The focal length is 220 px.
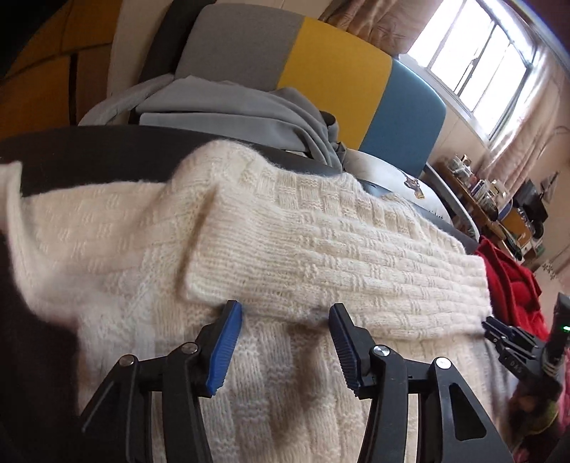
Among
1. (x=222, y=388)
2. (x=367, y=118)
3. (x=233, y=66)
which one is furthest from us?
(x=367, y=118)

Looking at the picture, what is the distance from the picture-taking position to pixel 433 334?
137 millimetres

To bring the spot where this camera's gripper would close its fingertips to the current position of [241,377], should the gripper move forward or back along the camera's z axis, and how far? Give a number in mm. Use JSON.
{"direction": "back", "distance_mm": 38}

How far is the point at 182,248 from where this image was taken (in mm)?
124

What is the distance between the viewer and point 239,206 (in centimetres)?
15.0

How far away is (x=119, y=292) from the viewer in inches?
3.75

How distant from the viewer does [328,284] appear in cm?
13.6

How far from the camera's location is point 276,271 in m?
0.133

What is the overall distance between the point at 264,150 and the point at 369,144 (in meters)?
0.674

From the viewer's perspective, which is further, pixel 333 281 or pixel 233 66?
pixel 233 66

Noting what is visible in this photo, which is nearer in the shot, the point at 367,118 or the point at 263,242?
the point at 263,242

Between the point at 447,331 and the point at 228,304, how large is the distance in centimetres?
18.2

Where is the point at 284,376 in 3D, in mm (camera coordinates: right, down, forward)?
(0, 68, 99)

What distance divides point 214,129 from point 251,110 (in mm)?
113

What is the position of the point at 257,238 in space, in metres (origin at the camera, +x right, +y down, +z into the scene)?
(-0.018, -0.005, 0.144)

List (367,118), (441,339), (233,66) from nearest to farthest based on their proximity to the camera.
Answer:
(441,339), (233,66), (367,118)

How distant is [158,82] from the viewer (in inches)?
17.43

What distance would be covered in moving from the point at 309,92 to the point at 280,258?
711mm

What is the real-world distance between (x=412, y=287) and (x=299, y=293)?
10.6 centimetres

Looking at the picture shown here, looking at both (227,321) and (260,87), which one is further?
(260,87)

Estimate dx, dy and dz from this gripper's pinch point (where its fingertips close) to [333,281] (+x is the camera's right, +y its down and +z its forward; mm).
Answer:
(32, -12, 7)

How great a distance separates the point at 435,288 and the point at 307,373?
5.96 inches

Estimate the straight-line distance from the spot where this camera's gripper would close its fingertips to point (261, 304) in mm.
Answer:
18

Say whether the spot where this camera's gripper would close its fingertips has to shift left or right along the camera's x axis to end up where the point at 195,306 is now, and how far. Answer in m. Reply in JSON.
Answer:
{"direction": "left", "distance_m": 0.048}

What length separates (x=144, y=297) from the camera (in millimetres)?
99

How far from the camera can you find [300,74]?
0.564m

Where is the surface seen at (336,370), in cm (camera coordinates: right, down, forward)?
(2.9, 7.0, 10.6)
